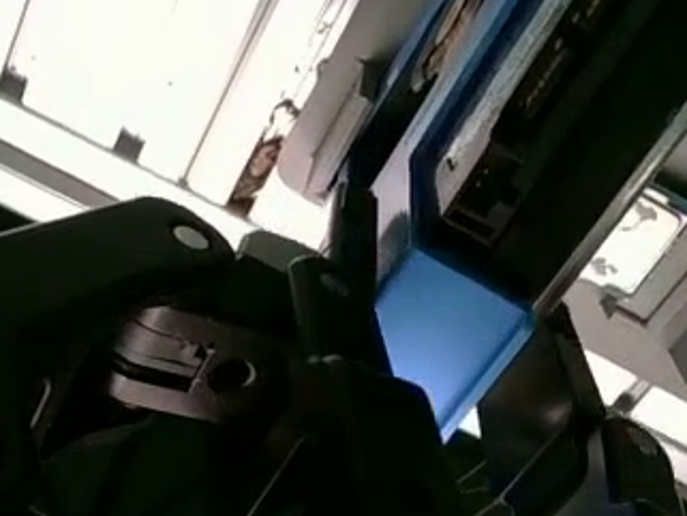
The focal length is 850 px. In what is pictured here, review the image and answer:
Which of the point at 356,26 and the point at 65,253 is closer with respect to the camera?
the point at 65,253

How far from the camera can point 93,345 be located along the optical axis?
103 mm

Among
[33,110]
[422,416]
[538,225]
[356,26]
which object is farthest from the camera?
[33,110]

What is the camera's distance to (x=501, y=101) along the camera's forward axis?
117mm

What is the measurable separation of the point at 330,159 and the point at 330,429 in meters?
0.15

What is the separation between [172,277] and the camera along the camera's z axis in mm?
103

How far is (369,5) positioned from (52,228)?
17.4 centimetres

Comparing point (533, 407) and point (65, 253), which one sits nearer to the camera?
point (65, 253)

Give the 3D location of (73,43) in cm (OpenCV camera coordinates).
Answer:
(-8.3, -6.5, 26.9)

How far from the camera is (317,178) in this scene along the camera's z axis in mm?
240

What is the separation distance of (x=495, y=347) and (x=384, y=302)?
18 mm

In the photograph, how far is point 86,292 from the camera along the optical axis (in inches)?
3.63

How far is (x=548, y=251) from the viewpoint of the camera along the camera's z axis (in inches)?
4.68

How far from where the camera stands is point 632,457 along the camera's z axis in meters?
0.12

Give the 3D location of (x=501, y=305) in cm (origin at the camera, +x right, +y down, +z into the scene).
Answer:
(2.2, 0.7, 11.9)

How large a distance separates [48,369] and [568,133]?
0.07 meters

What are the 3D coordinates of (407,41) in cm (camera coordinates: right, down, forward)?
(1.8, -6.1, 24.7)

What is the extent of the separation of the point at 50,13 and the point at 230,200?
7.8 centimetres

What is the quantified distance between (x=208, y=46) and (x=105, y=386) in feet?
0.60

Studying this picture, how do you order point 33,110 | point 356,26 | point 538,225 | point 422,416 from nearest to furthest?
1. point 422,416
2. point 538,225
3. point 356,26
4. point 33,110

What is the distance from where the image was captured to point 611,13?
0.11 meters

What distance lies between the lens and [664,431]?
1.035 feet

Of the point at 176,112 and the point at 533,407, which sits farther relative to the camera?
the point at 176,112
